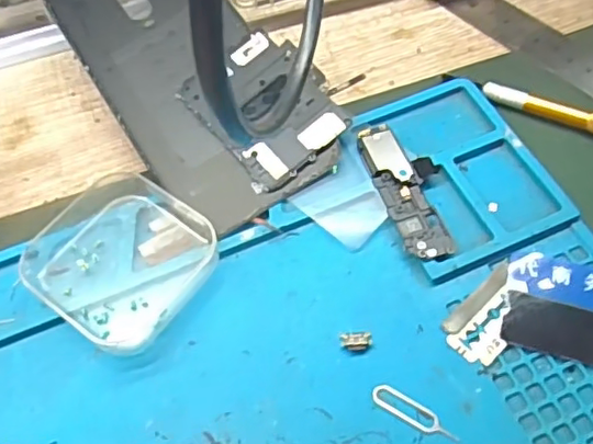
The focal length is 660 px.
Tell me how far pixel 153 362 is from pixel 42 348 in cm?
4.4

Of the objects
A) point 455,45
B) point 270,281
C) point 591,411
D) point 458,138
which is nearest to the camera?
point 591,411

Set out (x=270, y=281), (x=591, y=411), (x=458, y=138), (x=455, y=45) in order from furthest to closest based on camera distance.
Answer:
(x=455, y=45) → (x=458, y=138) → (x=270, y=281) → (x=591, y=411)

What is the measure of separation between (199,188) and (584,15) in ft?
0.72

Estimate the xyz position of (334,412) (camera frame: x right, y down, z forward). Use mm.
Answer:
(13, 68, 233)

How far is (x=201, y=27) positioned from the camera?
1.011 feet

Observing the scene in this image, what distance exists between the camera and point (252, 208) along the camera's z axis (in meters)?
0.28

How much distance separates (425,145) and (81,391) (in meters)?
0.18

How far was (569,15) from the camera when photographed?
1.118ft

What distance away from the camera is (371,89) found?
0.32 metres

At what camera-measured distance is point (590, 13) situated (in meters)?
0.34

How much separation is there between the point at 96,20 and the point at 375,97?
0.14 meters

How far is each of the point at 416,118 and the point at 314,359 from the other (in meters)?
0.13

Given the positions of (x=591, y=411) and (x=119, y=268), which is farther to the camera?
(x=119, y=268)

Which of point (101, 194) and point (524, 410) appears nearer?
point (524, 410)

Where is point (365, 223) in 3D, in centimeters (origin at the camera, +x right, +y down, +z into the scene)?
(2.8, 0.0, 27.0)

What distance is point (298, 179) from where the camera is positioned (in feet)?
0.91

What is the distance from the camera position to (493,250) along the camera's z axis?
0.851 ft

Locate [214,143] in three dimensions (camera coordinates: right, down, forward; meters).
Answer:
(-0.036, -0.035, 0.286)

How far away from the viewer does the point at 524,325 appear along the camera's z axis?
0.24 metres

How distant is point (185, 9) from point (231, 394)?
0.18m

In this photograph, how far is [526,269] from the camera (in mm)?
256
